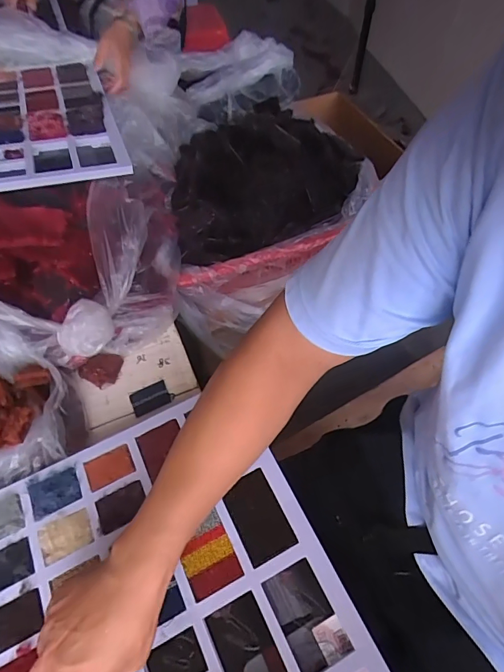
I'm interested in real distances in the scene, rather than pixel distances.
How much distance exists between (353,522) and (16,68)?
972 millimetres

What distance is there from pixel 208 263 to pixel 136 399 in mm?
275

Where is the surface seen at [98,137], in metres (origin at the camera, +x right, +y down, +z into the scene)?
(-0.253, -0.328, 0.685)

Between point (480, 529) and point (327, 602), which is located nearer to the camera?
point (480, 529)

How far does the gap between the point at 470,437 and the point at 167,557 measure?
25.2 centimetres

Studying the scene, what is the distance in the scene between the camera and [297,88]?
1020 mm

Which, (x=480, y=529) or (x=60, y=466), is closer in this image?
(x=480, y=529)

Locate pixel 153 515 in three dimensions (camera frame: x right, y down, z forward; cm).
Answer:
(-8.3, 15.2, 35.0)

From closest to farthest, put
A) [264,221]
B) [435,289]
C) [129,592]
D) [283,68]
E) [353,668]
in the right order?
[435,289] < [129,592] < [353,668] < [264,221] < [283,68]

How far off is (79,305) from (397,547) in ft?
1.62

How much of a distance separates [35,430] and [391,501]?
0.44 meters

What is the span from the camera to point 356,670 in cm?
39.1

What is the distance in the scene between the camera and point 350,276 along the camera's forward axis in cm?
31.0

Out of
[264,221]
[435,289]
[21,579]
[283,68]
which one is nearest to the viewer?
[435,289]

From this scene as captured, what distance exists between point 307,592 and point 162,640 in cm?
14.9

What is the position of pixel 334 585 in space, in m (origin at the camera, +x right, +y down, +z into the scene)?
(0.085, 0.256, 0.427)

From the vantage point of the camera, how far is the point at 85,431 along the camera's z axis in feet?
1.85

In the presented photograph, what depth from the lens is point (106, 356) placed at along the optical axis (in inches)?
24.02

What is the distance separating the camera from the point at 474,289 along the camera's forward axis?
245mm

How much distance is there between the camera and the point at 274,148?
2.422 ft

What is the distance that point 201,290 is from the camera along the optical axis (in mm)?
748

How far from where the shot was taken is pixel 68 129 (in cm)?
68.2

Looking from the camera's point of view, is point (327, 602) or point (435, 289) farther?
point (327, 602)
